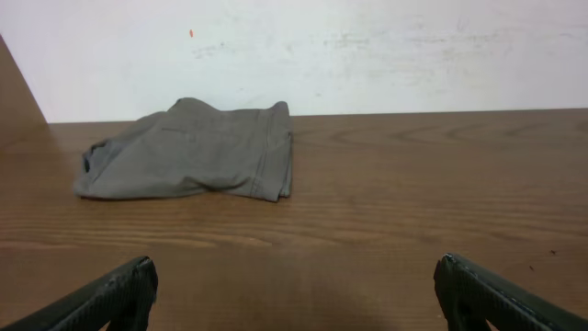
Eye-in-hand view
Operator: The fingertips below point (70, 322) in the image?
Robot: No.
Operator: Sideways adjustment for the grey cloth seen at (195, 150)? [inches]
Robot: 5.9 inches to the left, roughly.
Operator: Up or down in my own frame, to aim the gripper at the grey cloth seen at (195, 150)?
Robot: It's down.
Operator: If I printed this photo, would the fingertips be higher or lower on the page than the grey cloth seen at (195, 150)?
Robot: In the photo, the fingertips appear lower than the grey cloth seen at (195, 150).
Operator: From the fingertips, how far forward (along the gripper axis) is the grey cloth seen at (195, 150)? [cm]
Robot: I'd say 33.5 centimetres.
